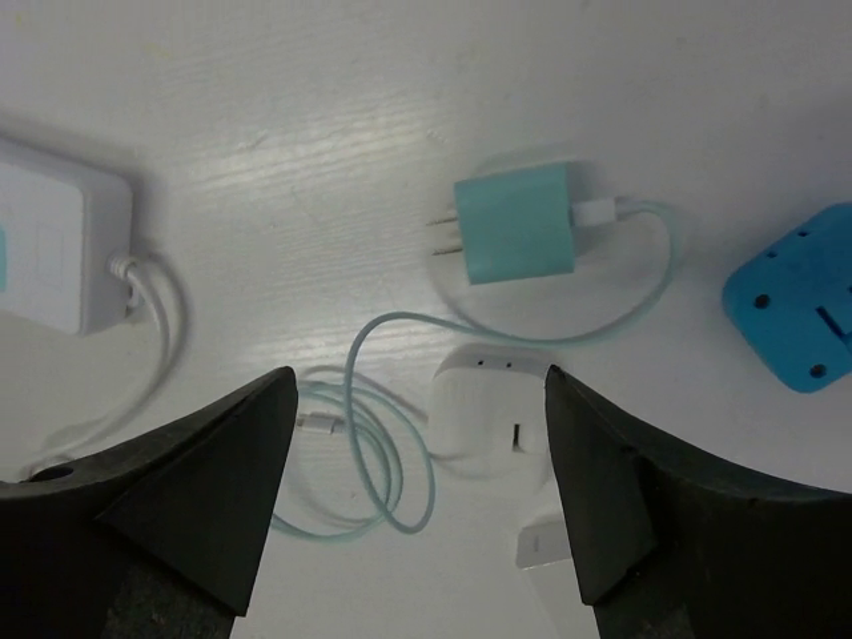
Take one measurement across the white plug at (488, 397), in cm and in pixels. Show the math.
Real size ≈ 7.0 cm
Opposite edges: (488, 345), (488, 493)
Size in pixels = 493 - 345 = 148 px
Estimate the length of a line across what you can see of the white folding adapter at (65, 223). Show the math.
Real size ≈ 8.2 cm
Opposite edges: (65, 160), (65, 332)
Size in pixels = 332 - 160 = 172 px
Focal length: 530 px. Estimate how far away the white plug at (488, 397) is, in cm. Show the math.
Distance from the camera = focal length · real size / size in pixels = 530 · 7.0 / 148 = 25.1 cm
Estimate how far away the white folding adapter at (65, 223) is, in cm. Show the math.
Distance from the camera = focal length · real size / size in pixels = 530 · 8.2 / 172 = 25.3 cm
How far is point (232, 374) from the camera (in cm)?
27.5
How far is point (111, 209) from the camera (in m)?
0.241
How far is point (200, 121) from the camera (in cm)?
23.7
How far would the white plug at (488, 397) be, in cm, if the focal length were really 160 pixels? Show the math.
Distance from the camera = focal length · real size / size in pixels = 160 · 7.0 / 148 = 7.6 cm
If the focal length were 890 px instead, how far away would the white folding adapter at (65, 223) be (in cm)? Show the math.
Distance from the camera = focal length · real size / size in pixels = 890 · 8.2 / 172 = 42.4 cm
